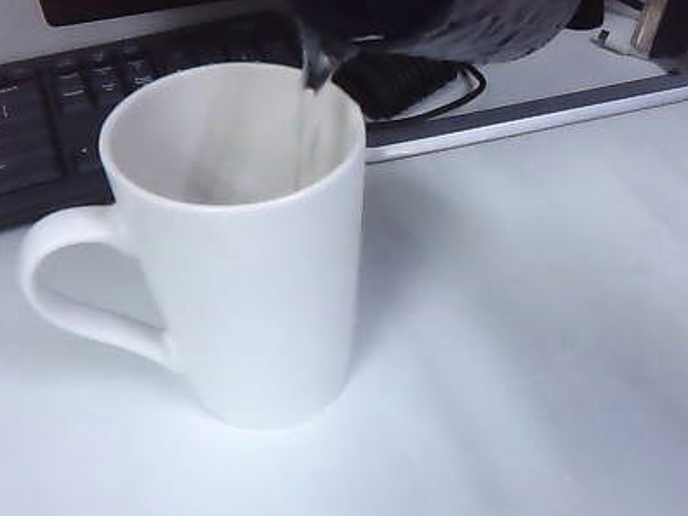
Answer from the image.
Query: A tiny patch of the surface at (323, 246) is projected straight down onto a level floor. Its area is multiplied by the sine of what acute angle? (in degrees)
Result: ~3 deg
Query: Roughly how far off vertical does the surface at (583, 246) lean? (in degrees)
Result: ~90 deg
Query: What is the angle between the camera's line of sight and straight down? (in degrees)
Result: ~46 deg
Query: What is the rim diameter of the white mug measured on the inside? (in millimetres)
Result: ~77 millimetres
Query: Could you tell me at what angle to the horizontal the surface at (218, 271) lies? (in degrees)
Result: ~87 deg
